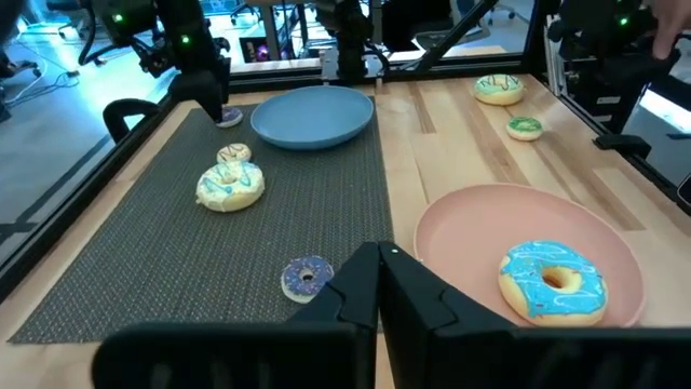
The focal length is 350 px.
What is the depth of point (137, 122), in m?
0.634
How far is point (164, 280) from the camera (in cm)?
35.6
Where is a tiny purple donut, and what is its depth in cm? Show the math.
Position in the image: (308, 271)
Edges: (286, 294), (322, 258)
Size in pixels = sqrt((322 - 286)^2 + (294 - 258)^2) = 51 px
True size ≈ 5.0 cm
Distance from the camera = focal length * true size / size in pixels = 350 * 5.0 / 51 = 34.3 cm
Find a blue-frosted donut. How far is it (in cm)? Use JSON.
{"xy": [553, 286], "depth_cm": 29.6}
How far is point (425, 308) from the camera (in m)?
0.065
